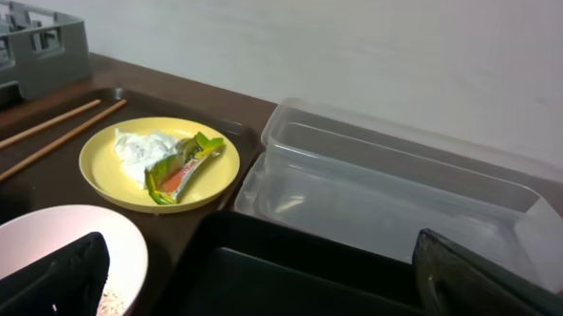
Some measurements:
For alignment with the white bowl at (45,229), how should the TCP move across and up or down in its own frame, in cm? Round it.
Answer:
Shift 17 cm left and 9 cm down.
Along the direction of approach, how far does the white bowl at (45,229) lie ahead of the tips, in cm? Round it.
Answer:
12 cm from the fingertips.
